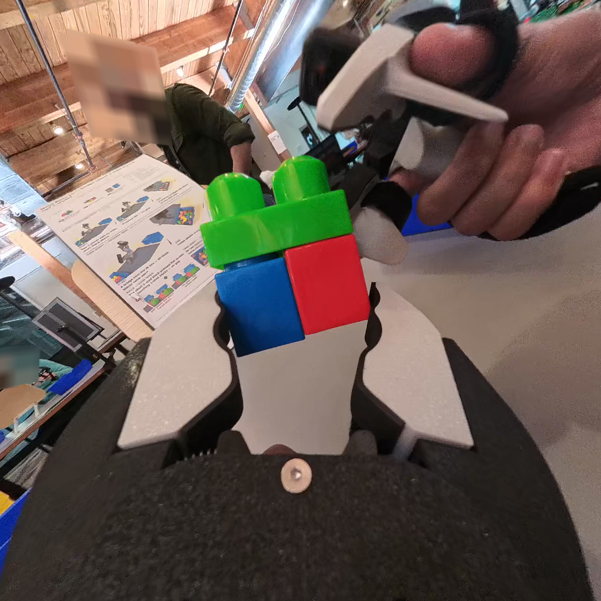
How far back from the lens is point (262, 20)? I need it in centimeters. 360.5
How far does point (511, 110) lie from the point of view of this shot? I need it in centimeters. 13.1
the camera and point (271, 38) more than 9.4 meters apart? No.
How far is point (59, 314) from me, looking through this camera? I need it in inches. 63.5
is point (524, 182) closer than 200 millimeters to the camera Yes.
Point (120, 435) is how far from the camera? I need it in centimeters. 5.9
